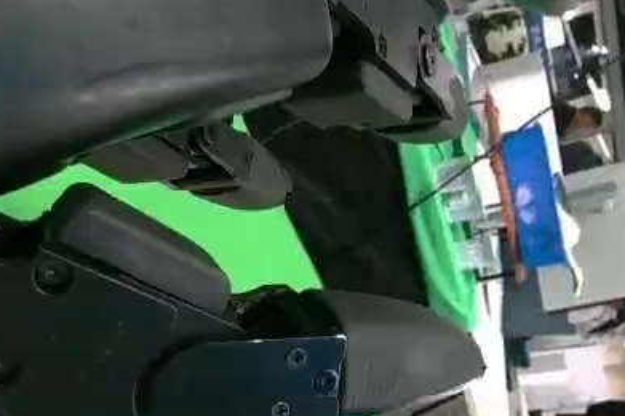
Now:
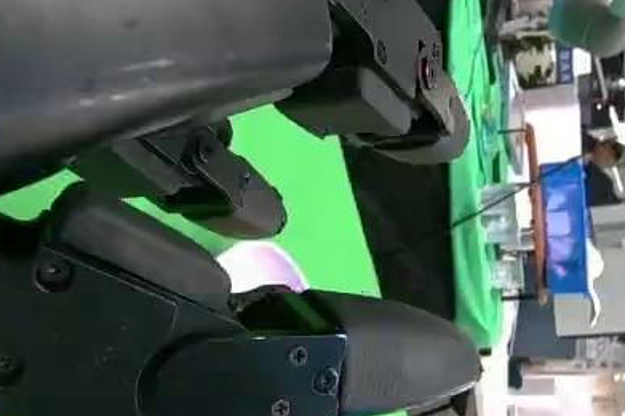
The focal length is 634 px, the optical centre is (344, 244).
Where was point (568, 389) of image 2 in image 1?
[578, 362]
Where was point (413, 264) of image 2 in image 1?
[376, 255]
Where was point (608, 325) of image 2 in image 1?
[593, 294]
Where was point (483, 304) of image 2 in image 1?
[456, 288]
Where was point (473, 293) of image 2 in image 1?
[444, 277]
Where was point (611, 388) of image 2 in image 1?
[622, 355]
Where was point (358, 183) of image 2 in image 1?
[306, 175]
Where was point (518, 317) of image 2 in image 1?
[504, 296]
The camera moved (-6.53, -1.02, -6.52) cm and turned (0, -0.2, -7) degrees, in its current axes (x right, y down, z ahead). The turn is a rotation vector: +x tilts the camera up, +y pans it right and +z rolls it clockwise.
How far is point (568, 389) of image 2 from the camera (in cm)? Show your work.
Match in image 1: (578, 362)
Lens distortion: small
Corrected for the turn = (578, 362) rotated by (0, 0.2, 7) degrees = (564, 390)
Shift in x = 564 - 568 = -4 px, too small to triangulate
Estimated depth ~ 561.1 cm
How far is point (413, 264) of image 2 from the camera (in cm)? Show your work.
Match in image 1: (376, 255)
Lens distortion: small
Corrected for the turn = (376, 255) rotated by (0, 0.2, 7) degrees = (377, 259)
Shift in x = 377 - 413 = -36 px
Pixels from centre = 377 - 344 = 33 px
Depth = (focal length * move right - pixels from centre * move ahead) / shift = (634 * (-6.53) - 33 * (-6.52)) / (-36) = (-4140.02 - (-215.16)) / (-36) = -3924.86 / (-36) = 109.0 cm
